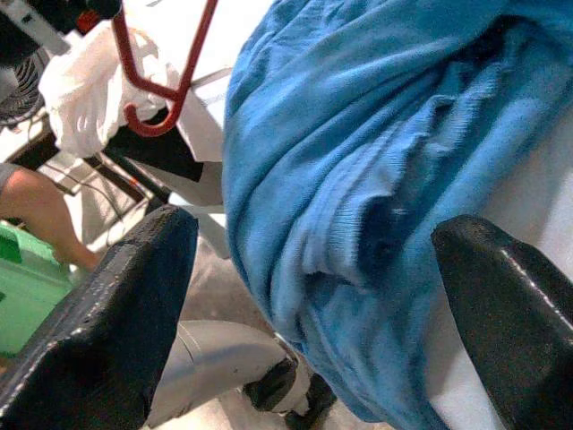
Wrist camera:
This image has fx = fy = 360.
Work out how far pixel <411, 344> is from the camera's viewpoint. (in cm)
11.8 cm
depth of pixel <467, 320>
(in cm)
8.5 cm
I want to know how far pixel <432, 258> is from the camera. (in cm)
11.9 cm
How far would I have to move to get from pixel <467, 320> to pixel <411, 344> in a straight line, in cm?
3.7 cm
how far is pixel <144, 30> from pixel <410, 327> in real life
(in cm)
65.3 cm
How far is it from pixel <261, 133> over to pixel <405, 192>, in cm?
9.0 cm
At what distance from the camera does pixel <405, 192> appear, in cm?
13.0 cm
